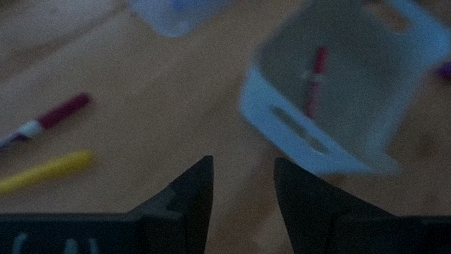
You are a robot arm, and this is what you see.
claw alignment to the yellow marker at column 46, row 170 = Left: 6.3in; down: 1.6in.
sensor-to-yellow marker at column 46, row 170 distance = 7.3in.
